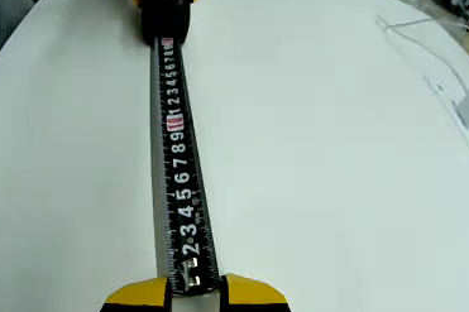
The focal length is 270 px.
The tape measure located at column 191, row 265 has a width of 2.7 cm.
